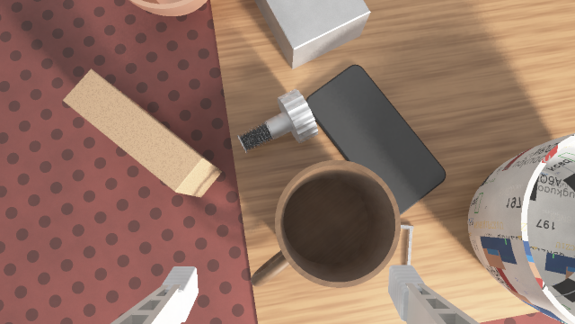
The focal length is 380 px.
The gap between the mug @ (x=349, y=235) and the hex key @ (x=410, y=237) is 2.4 centimeters.
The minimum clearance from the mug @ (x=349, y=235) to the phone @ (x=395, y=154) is 0.8 centimeters.
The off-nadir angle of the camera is 8 deg.
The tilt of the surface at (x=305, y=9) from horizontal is 0 deg.
